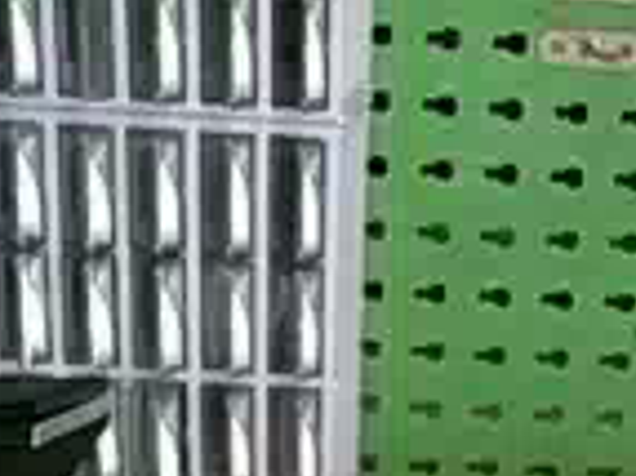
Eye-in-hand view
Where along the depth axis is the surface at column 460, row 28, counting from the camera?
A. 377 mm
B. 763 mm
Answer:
B
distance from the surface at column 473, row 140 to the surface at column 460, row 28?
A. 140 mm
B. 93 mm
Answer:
B
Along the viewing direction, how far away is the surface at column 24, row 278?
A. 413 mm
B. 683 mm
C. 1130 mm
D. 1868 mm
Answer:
B
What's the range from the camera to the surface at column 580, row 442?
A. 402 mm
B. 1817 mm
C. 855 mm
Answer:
C
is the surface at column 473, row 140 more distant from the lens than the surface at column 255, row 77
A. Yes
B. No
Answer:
A
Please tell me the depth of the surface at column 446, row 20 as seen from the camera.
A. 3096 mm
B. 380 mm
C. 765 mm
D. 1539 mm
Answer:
C
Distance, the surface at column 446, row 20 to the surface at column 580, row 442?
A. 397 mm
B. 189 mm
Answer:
A
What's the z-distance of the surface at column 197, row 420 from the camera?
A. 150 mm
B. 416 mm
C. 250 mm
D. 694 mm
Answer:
D
